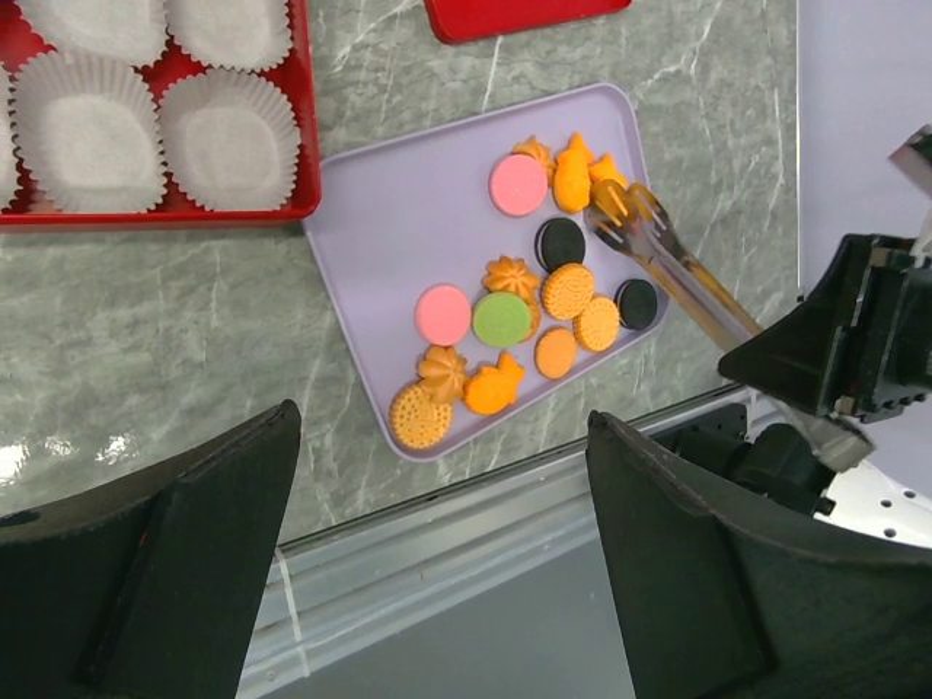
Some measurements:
Pushing it away from the image centre, which direction does the red box at <182, 217> go: left or right?
Answer:
left
Should a hand pushing the small orange cookie at <568, 291> toward the gripper rest on its left side, camera's view?
Answer:
no
